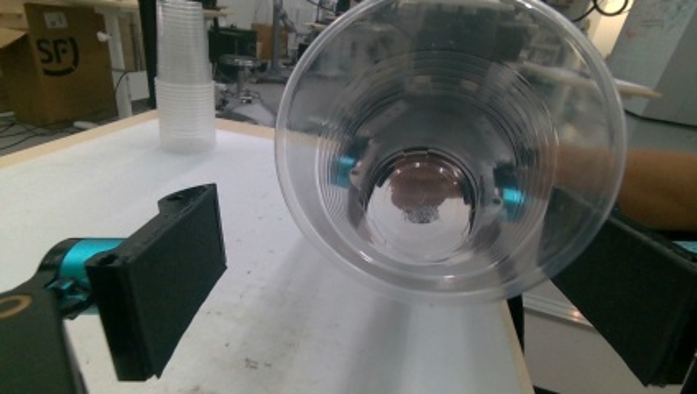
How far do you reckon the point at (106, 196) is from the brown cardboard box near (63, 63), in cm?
roughly 214.9 centimeters
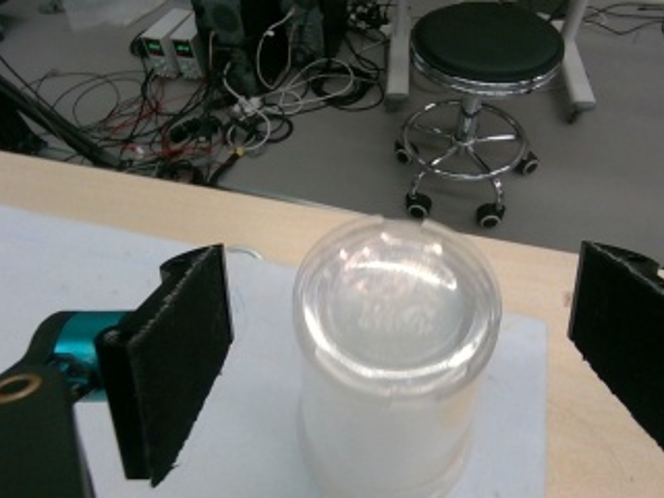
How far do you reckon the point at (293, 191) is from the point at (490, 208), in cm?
roughly 53.2 centimeters
